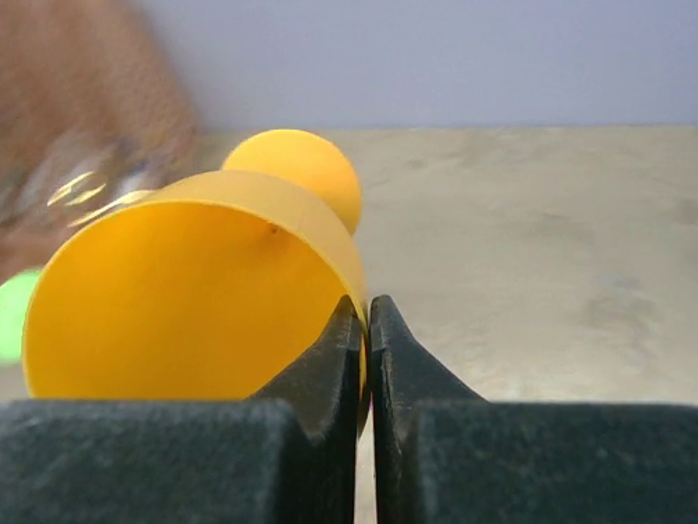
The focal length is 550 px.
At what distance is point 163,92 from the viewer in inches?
31.82

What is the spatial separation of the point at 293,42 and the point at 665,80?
0.50 meters

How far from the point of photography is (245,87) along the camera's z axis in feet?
2.67

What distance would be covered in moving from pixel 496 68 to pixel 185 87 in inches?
18.07

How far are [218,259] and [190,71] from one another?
0.69 m

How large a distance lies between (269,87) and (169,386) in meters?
0.71

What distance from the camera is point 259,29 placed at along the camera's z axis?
71.9 cm

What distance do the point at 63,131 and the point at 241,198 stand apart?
890 millimetres

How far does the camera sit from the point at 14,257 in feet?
2.49

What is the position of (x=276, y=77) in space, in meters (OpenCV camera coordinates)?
(-0.104, -0.267, 0.789)

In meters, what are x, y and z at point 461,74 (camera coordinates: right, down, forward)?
(0.156, -0.259, 0.743)

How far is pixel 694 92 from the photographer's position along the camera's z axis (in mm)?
716

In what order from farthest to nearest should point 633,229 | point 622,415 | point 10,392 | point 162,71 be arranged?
point 162,71 → point 10,392 → point 633,229 → point 622,415

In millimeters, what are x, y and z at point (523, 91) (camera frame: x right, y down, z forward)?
(246, -241, 755)

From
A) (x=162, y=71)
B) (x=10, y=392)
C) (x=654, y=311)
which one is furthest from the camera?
(x=162, y=71)

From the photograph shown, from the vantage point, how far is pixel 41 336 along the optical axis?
0.13 meters

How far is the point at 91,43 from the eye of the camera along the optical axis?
2.452 feet

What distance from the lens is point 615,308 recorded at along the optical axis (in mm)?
650

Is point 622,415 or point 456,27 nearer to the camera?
point 622,415

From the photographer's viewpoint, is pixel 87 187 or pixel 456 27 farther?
pixel 87 187

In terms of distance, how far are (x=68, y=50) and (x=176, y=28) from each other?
15.2 centimetres

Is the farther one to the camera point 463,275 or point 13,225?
point 13,225

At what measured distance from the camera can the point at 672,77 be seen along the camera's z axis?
698mm
